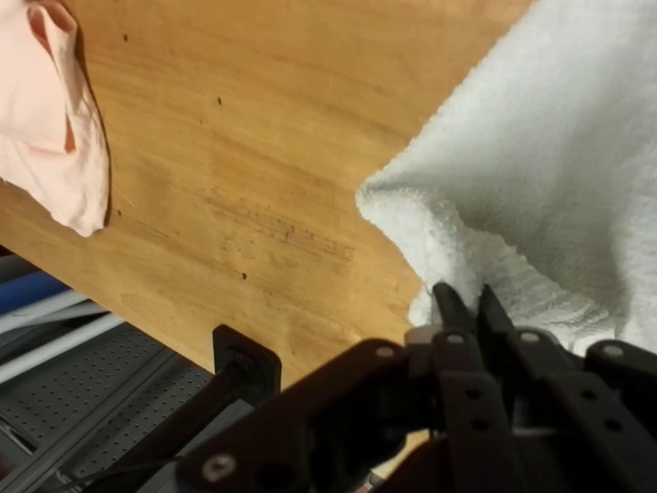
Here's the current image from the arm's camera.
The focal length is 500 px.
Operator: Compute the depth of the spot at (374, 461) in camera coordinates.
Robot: About 11.7 cm
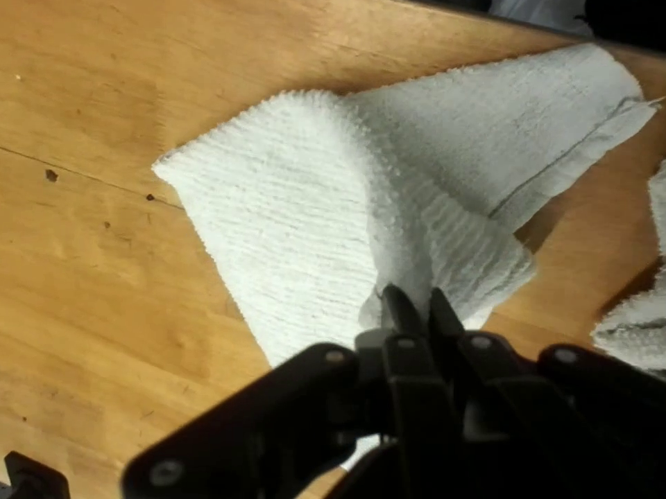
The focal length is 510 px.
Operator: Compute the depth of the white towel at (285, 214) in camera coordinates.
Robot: About 28.3 cm
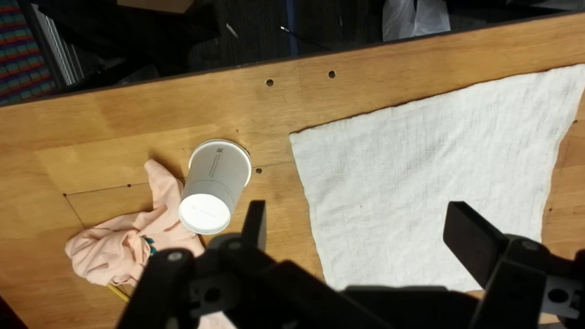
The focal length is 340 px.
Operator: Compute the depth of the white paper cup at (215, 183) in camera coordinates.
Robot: About 39.7 cm
